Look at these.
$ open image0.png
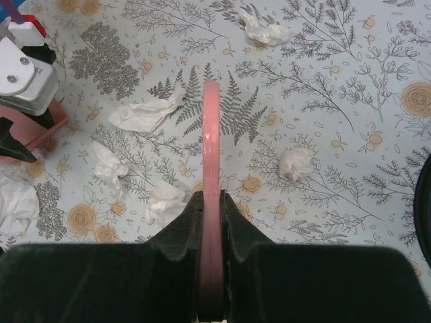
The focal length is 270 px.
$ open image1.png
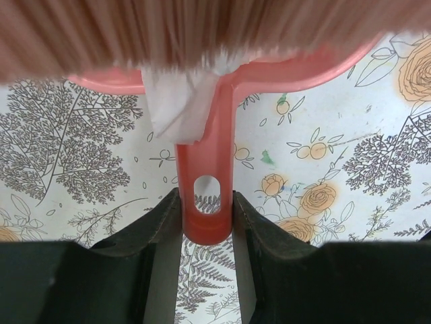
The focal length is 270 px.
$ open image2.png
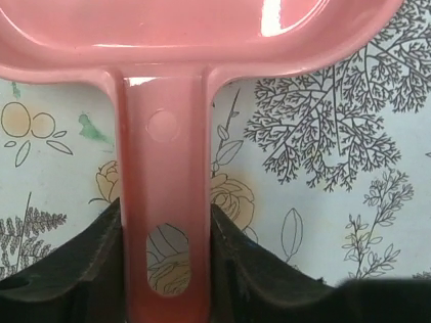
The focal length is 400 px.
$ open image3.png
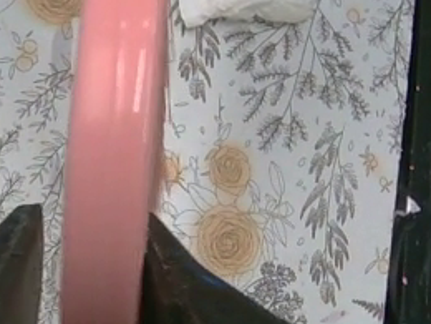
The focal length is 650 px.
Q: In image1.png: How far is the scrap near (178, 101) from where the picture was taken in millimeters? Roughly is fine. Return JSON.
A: {"estimate_mm": 97}
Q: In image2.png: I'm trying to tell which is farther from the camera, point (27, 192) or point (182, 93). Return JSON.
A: {"estimate": "point (27, 192)"}
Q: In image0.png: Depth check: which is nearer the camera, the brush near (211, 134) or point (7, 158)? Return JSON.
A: {"estimate": "brush near (211, 134)"}
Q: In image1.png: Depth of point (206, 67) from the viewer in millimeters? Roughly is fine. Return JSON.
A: {"estimate_mm": 89}
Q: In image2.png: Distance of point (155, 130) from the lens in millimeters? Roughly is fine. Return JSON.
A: {"estimate_mm": 114}
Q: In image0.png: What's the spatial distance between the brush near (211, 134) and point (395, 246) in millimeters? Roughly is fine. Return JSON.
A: {"estimate_mm": 256}
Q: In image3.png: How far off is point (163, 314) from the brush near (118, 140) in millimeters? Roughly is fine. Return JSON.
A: {"estimate_mm": 27}
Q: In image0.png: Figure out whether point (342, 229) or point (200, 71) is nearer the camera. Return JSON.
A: {"estimate": "point (342, 229)"}
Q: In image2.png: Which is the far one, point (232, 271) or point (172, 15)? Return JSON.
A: {"estimate": "point (172, 15)"}
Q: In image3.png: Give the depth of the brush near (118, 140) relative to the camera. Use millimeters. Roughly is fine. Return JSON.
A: {"estimate_mm": 100}
